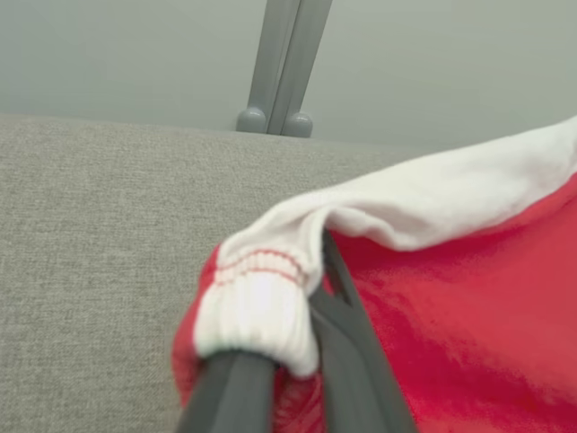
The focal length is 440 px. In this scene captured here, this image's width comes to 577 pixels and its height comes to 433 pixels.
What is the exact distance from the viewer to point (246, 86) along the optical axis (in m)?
0.584

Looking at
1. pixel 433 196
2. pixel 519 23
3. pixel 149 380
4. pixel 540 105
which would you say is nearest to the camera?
pixel 433 196

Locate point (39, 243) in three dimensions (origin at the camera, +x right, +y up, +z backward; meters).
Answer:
(-0.105, -0.012, -0.182)

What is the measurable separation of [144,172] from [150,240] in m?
0.056

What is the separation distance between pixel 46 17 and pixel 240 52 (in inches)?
8.85

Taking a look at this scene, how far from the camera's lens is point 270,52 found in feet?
1.838

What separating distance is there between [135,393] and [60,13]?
48.4 centimetres

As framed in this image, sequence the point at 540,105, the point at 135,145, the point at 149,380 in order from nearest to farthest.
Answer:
the point at 149,380
the point at 135,145
the point at 540,105

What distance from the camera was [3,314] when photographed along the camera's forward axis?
15.3 cm

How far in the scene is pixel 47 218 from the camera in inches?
7.64

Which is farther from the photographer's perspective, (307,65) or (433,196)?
(307,65)

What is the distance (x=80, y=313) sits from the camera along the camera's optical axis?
6.37 inches

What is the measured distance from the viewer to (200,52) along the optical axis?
541 mm

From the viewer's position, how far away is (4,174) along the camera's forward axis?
21.1 centimetres

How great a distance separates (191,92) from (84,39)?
13.9 cm

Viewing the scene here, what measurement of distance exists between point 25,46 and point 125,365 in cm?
48.9

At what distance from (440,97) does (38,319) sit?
632 mm

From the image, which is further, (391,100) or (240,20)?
(391,100)

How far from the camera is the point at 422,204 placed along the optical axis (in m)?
0.104

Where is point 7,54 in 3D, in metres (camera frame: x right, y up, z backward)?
(-0.327, 0.189, -0.495)

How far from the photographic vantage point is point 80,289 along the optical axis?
169 millimetres

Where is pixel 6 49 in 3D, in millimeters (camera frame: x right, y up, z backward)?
(-326, 193, -491)

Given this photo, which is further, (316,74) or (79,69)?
(316,74)
